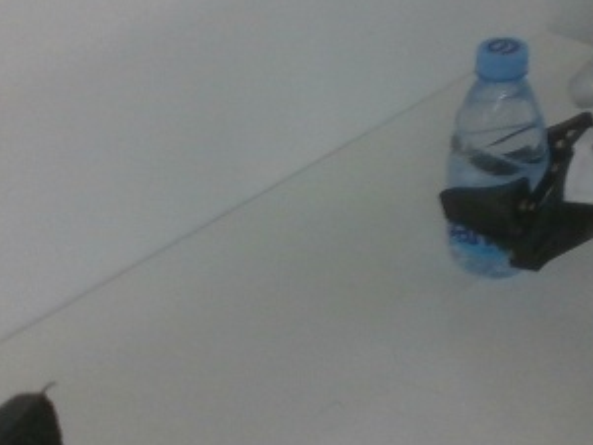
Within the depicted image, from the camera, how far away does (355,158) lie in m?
0.755

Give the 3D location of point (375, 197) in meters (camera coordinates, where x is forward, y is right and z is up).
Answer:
(0.708, 0.063, 0.020)

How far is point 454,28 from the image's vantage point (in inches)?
30.94

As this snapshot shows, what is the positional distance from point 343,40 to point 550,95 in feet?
0.649

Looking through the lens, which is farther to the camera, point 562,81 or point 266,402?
point 562,81

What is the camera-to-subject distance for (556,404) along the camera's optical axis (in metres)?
0.528

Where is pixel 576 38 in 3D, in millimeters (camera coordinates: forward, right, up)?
(905, 285, 188)

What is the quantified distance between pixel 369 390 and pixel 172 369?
0.448 ft

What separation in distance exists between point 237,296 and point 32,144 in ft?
0.580

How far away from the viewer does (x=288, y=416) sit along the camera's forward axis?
1.821 feet

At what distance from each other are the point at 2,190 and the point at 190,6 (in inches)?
6.88

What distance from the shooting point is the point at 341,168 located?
74.6 cm

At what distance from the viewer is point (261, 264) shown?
0.670 metres

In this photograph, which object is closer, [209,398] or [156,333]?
[209,398]

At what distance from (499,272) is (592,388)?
0.343ft

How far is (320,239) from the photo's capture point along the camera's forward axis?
681 mm

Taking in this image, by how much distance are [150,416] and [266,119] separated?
0.827 ft

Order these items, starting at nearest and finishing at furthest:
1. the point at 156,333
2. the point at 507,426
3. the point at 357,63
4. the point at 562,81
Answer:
the point at 507,426, the point at 156,333, the point at 357,63, the point at 562,81

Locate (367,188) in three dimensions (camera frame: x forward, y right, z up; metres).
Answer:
(0.721, 0.058, 0.028)

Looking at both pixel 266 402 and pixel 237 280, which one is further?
pixel 237 280

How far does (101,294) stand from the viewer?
0.674 m

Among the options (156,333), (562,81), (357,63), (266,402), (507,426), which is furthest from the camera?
(562,81)

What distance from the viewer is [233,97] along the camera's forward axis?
26.40 inches
